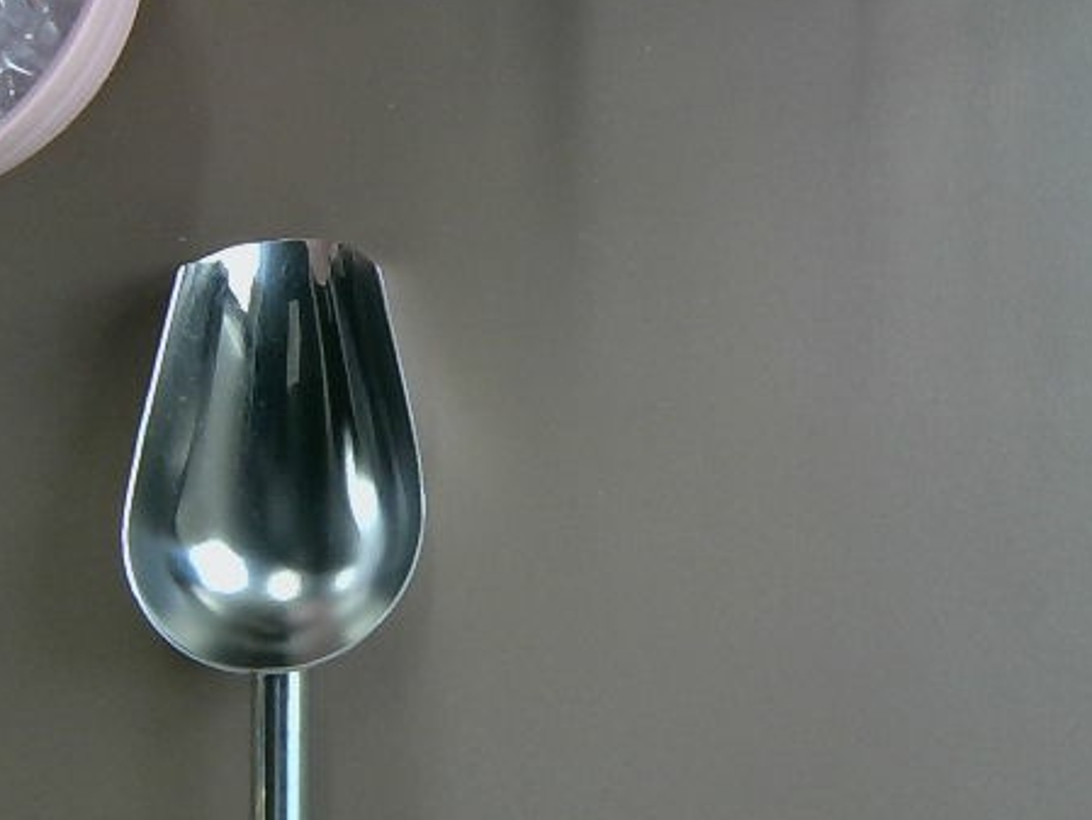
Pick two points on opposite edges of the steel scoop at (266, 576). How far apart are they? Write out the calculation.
Actual span ≈ 9.0 cm
Opposite edges: (123, 553), (399, 599)
Apparent span = √((399 − 123)² + (599 − 553)²) = 280 px
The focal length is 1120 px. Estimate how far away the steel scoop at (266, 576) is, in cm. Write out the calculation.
Depth = focal length × actual span ÷ apparent span = 1120 × 9.0 ÷ 280 = 36.0 cm
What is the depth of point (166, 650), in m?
0.402
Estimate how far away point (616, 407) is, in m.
0.411
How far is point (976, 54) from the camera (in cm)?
41.8
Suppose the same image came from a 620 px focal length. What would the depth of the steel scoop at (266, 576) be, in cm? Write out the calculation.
Depth = focal length × actual span ÷ apparent span = 620 × 9.0 ÷ 280 = 19.9 cm
